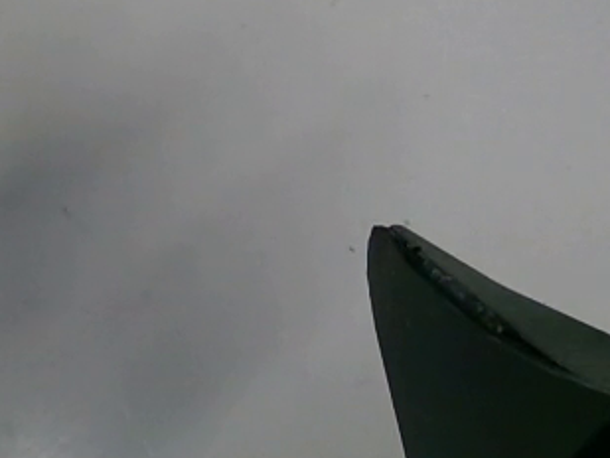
Q1. Estimate the distance from the camera to the surface at (44,54). No need to be exact. Write numbers in words.
A1. Thirty centimetres

Q2. How much depth separates the surface at (22,50) from the surface at (567,137)? No need to be exact. Write numbers in words.
A2. Fourteen centimetres

Q3. checking depth order, the surface at (259,348) or the surface at (443,81) nearer the camera?
A3. The surface at (259,348)

Q4. What's the z-distance of the surface at (401,190) from the camera? No need to be exact. Write numbers in words.
A4. Thirty-eight centimetres

